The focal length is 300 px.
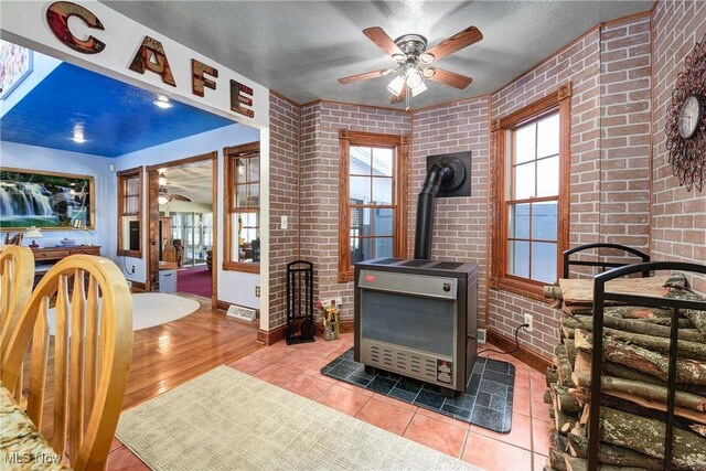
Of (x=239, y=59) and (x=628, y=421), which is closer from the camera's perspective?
(x=628, y=421)

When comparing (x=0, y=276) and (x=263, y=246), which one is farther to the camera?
(x=263, y=246)

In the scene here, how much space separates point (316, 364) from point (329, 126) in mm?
2437

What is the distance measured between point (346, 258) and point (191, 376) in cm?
180

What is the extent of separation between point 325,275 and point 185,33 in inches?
94.8

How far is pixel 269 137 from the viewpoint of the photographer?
3049 mm

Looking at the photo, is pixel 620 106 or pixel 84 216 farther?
pixel 84 216

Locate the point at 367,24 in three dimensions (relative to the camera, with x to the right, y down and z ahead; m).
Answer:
(0.10, -1.47, 2.08)

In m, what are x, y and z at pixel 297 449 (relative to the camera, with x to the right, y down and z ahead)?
(-0.31, 1.19, 1.66)

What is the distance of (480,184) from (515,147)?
475mm

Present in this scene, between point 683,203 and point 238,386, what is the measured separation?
2981 mm

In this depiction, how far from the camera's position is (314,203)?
3.32m

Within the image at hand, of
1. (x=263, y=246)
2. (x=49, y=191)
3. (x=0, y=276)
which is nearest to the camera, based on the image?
(x=0, y=276)

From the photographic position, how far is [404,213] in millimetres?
3451

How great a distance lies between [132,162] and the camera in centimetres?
557

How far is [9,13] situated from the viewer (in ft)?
4.98

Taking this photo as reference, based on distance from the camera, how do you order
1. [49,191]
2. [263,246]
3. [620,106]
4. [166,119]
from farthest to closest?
1. [49,191]
2. [166,119]
3. [263,246]
4. [620,106]

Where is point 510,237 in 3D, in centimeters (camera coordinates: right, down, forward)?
(155, 2, 295)

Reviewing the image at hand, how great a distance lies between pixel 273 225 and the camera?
3.11 m

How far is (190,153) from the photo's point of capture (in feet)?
15.2

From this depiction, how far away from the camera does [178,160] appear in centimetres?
475

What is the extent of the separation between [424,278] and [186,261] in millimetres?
9676

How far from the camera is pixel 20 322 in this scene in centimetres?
89
